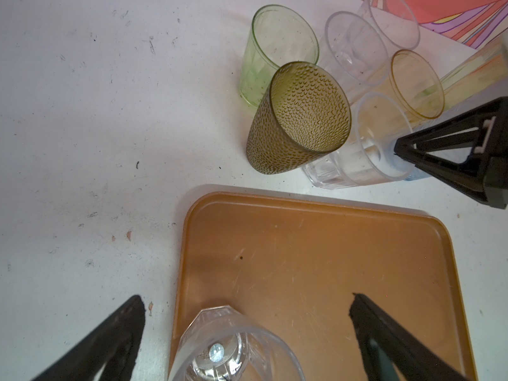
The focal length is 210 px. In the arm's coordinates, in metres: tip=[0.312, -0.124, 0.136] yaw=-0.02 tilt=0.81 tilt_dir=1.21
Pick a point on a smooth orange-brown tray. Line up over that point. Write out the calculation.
Smooth orange-brown tray: pixel (280, 258)
Where the gripper would land: (203, 281)
Gap right in the picture ≈ 0.083 m
Gap up in the picture ≈ 0.019 m
Picture right, in the arm's axes = (cos(yaw), sin(yaw)) = (cos(-0.02), sin(-0.02)) = (1.000, -0.020)
Picture up, in the arm's axes = (-sin(yaw), cos(yaw)) = (0.020, 1.000)
Move = gap right · picture right + gap up · picture up = 0.083 · (1.000, -0.020) + 0.019 · (0.020, 1.000) = (0.083, 0.017) m
Goal = tip + move = (0.312, -0.124) + (0.083, 0.017) = (0.395, -0.107) m
Length of the move = √(0.083² + 0.017²) = 0.085 m
Lined up to begin with (within 0.02 m)? 0.085 ≥ 0.02, so no
